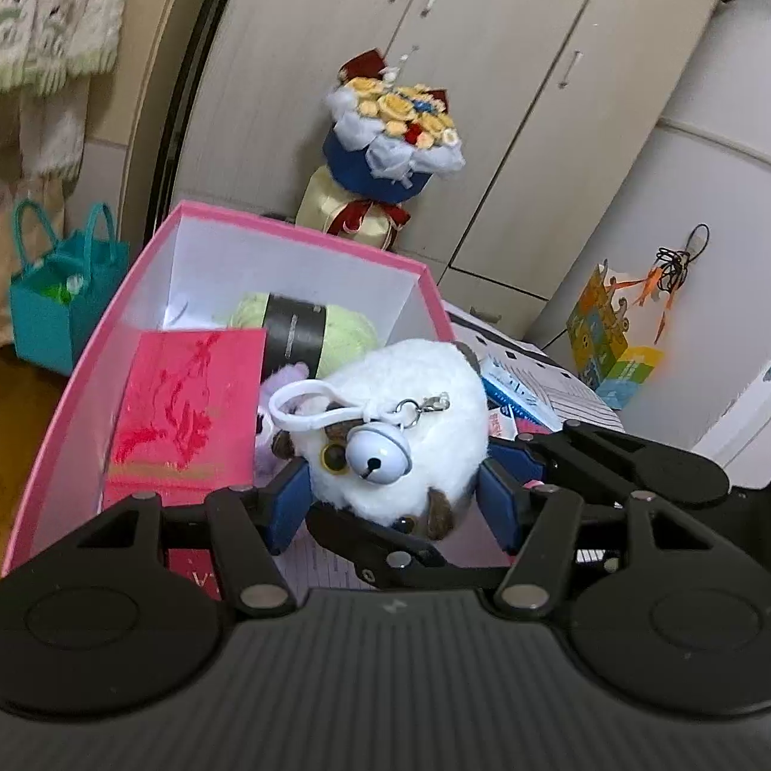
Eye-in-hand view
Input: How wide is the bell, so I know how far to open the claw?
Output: 2.0 cm
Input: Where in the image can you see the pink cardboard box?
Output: (88, 377)
